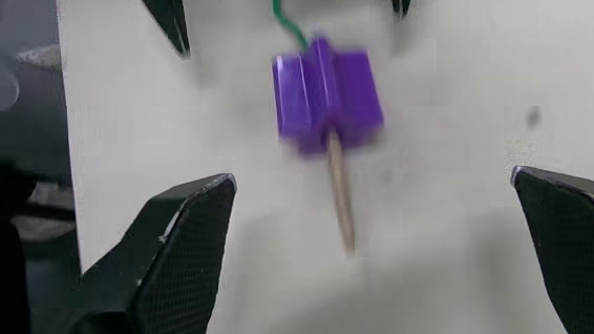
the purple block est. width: 1.3in
